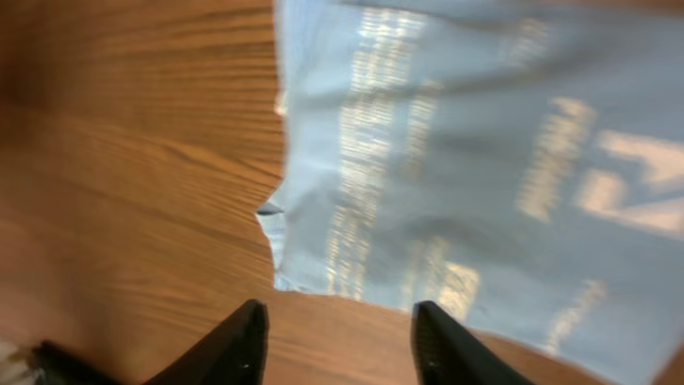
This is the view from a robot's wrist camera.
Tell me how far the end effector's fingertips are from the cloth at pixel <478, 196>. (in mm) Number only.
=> 151
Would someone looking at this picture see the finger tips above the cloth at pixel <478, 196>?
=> no
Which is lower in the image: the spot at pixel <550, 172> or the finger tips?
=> the finger tips
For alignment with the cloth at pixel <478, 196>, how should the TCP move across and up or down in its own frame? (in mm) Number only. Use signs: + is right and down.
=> 86, 21
